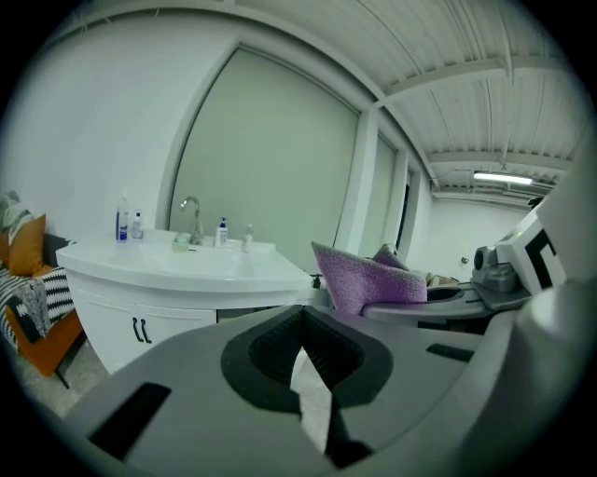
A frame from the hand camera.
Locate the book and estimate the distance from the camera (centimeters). Not in frame.
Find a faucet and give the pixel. <198, 232>
